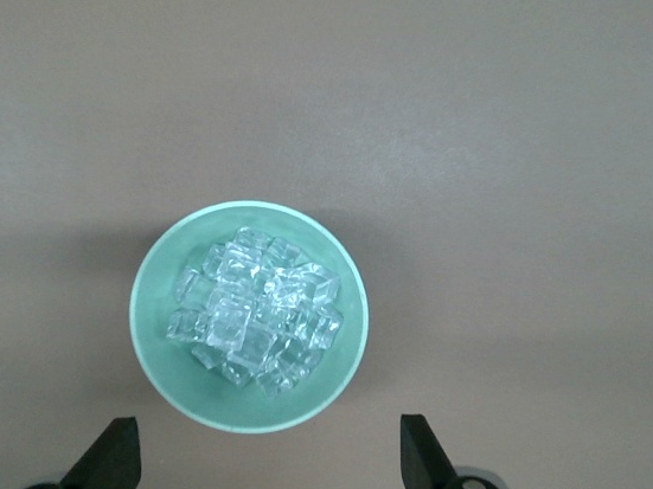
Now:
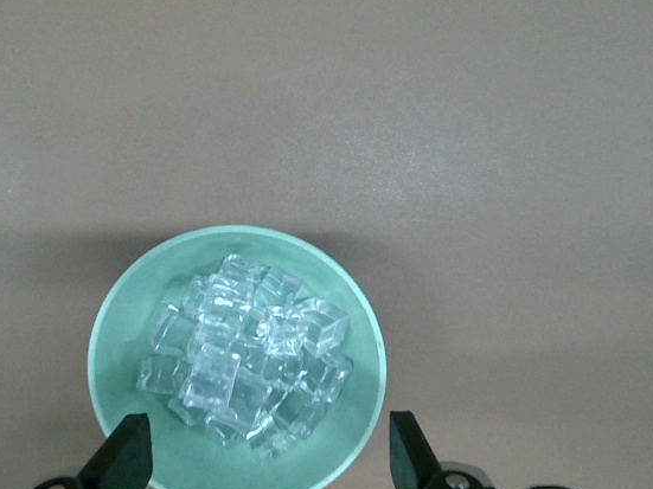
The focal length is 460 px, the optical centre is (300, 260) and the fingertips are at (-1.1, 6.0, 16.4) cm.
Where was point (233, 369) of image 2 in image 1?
[245, 317]
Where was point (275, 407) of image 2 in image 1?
[279, 353]
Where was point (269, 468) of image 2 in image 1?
[275, 400]
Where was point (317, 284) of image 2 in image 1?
[313, 252]
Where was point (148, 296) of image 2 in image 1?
[175, 261]
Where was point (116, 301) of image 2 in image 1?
[150, 265]
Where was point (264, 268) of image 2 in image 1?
[270, 238]
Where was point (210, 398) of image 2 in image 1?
[227, 341]
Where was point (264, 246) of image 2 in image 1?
[270, 219]
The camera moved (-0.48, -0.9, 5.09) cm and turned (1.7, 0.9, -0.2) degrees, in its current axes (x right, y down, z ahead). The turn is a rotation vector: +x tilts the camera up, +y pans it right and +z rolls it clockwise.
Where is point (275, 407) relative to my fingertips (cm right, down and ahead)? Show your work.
Same point in image 1: (279, 353)
Lens distortion: small
With the camera's turn undone = (279, 353) rotated by (-1.7, -0.9, 0.2) degrees = (271, 367)
Disparity in y = 367 − 407 = -40 px
Pixels from centre = 367 − 260 = 107 px
Depth = (focal length × move down − pixels from centre × move ahead) ÷ disparity = (460 × (-0.9) − 107 × 5.09) ÷ (-40) = (-414 − 544.63) ÷ (-40) = -958.63 ÷ (-40) = 24.0 cm
Right of the camera = (x − centre x) × depth ÷ focal length = (275 − 300) × 24.0 ÷ 460 = -1.3 cm
Down from the camera = (y − centre y) × depth ÷ focal length = (407 − 260) × 24.0 ÷ 460 = 7.7 cm
Offset = (right, down, depth) − fingertips = (-1.3, 7.7, 24.0) − (-1.1, 6.0, 16.4) = (-0.2, 1.7, 7.6) cm
Would closing now pinch that exact spot? no
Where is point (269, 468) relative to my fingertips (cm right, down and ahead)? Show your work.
Same point in image 1: (275, 400)
Lens distortion: small
With the camera's turn undone = (275, 400) rotated by (-1.7, -0.9, 0.2) degrees = (267, 415)
Disparity in y = 415 − 468 = -53 px
Pixels from centre = 415 − 260 = 155 px
Depth = (focal length × move down − pixels from centre × move ahead) ÷ disparity = (460 × (-0.9) − 155 × 5.09) ÷ (-53) = (-414 − 788.95) ÷ (-53) = -1202.95 ÷ (-53) = 22.7 cm
Right of the camera = (x − centre x) × depth ÷ focal length = (269 − 300) × 22.7 ÷ 460 = -1.5 cm
Down from the camera = (y − centre y) × depth ÷ focal length = (468 − 260) × 22.7 ÷ 460 = 10.3 cm
Offset = (right, down, depth) − fingertips = (-1.5, 10.3, 22.7) − (-1.1, 6.0, 16.4) = (-0.4, 4.3, 6.3) cm
Would closing now pinch that exact spot? no
